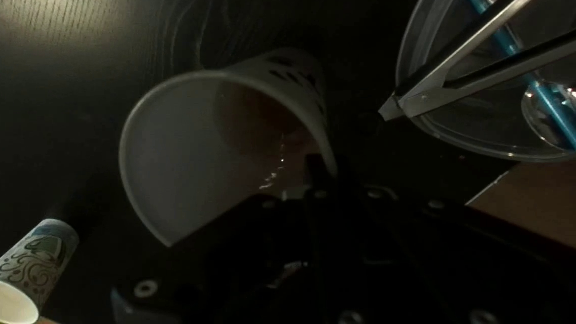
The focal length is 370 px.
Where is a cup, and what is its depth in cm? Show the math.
Pixel: (11, 287)
Edge pixels: (9, 249), (48, 296)
Size in the image = sqrt((48 - 9)^2 + (296 - 249)^2) = 61 px
Physical size: about 7.4 cm
Depth = focal length * physical size / size in the image = 370 * 7.4 / 61 = 44.9 cm
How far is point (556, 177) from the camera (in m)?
0.336
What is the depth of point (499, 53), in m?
0.304
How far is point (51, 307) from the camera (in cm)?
63.6
